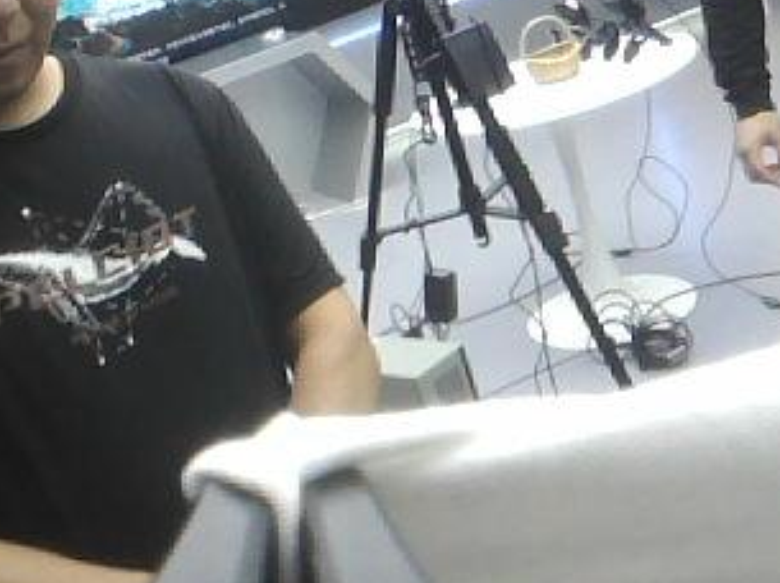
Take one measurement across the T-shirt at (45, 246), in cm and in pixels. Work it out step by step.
Actual size: about 33.5 cm
Opposite edges: (7, 537), (71, 58)
Apparent size = sqrt((71 - 7)^2 + (537 - 58)^2) = 483 px
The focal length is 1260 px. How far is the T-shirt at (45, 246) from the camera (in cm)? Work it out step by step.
Distance = focal length * actual size / apparent size = 1260 * 33.5 / 483 = 87.4 cm
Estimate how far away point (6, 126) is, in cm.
84.4
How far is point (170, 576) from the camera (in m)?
0.095
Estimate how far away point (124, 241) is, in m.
0.871
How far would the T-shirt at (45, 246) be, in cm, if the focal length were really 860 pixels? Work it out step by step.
Distance = focal length * actual size / apparent size = 860 * 33.5 / 483 = 59.6 cm
